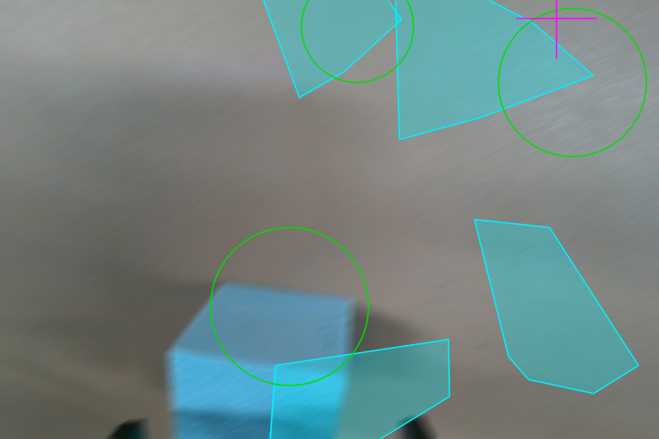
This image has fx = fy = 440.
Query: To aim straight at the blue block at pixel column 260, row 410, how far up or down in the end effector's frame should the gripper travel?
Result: Up 1.5 centimeters
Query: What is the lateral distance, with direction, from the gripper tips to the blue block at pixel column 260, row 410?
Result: Left 0.4 centimeters
